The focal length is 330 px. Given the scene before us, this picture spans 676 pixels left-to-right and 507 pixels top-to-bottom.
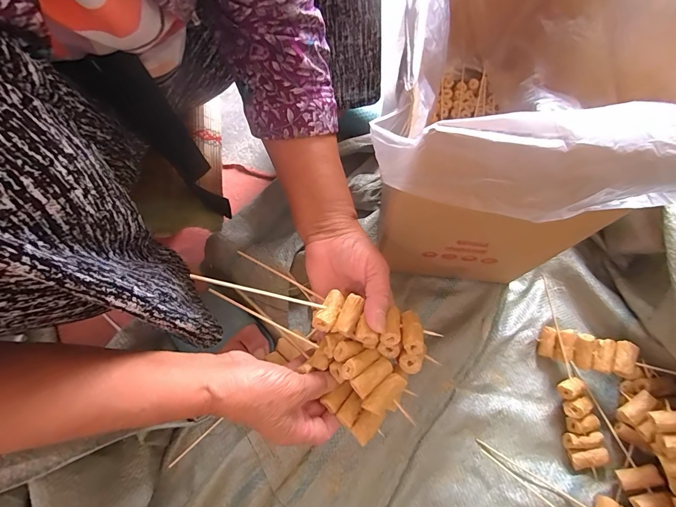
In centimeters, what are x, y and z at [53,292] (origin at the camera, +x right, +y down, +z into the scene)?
(-17.7, 2.4, 20.8)

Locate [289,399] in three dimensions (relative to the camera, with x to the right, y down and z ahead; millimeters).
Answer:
(-41, 121, 278)

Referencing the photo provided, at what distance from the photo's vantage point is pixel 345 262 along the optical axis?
31.2 centimetres

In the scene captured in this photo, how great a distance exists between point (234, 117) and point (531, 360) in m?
0.65

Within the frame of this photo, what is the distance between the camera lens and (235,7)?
262mm

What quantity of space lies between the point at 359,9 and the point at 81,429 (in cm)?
51.2

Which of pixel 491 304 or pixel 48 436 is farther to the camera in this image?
pixel 491 304

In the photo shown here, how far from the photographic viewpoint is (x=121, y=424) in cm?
23.6

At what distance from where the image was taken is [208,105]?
1.686 ft

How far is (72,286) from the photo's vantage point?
18.3cm

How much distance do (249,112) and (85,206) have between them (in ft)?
0.60

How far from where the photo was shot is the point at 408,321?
1.000 ft

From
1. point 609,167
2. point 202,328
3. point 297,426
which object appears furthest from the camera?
point 202,328

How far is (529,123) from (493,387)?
14.12 inches

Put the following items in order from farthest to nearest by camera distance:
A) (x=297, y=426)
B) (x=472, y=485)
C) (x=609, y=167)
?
(x=472, y=485)
(x=297, y=426)
(x=609, y=167)

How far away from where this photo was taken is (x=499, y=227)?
1.091 ft

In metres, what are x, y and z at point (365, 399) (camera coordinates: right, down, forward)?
(0.024, 0.123, 0.283)

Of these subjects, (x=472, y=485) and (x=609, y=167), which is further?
(x=472, y=485)

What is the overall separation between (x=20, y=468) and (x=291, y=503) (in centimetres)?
25.8

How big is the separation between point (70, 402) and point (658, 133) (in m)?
0.38

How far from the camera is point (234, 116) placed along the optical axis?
0.66 m

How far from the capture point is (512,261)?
0.41 m

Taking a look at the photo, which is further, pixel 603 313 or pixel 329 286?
pixel 603 313
